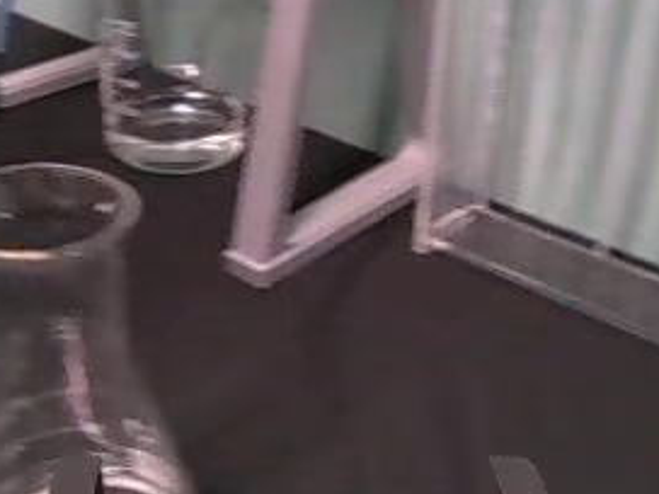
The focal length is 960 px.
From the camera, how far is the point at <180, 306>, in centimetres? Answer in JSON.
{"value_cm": 44}
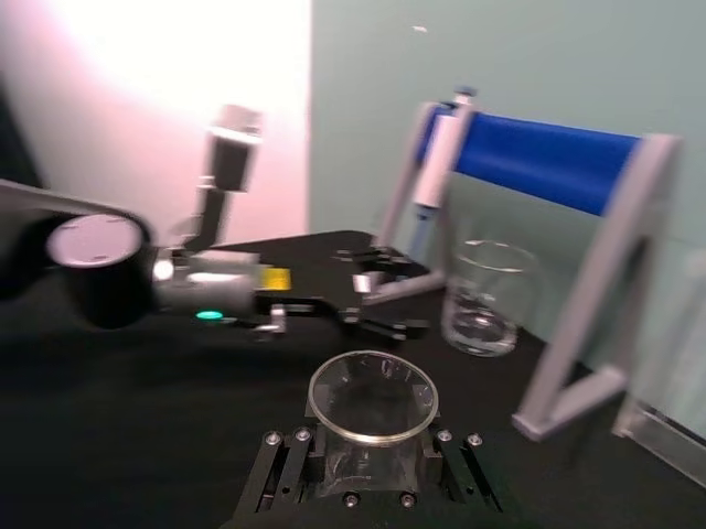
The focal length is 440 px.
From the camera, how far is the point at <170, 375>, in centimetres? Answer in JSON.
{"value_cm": 45}
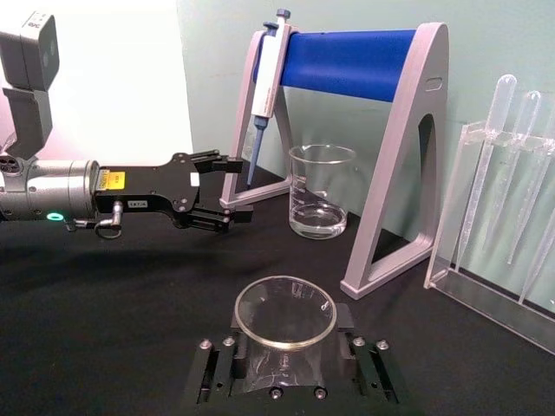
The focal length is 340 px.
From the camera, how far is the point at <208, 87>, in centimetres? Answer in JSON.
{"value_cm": 91}
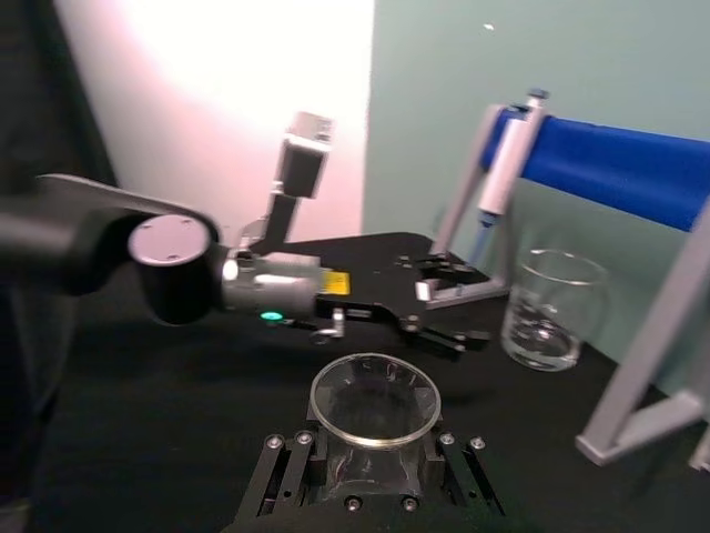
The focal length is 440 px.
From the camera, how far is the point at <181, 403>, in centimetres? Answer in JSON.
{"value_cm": 42}
